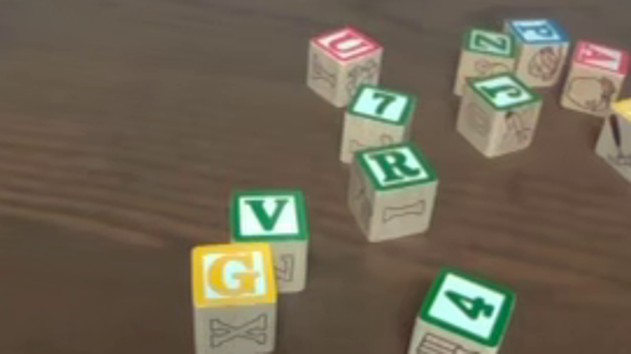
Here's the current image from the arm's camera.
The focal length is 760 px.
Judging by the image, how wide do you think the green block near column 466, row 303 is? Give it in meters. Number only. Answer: 0.029
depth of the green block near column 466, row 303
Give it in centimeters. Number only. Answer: 27.4
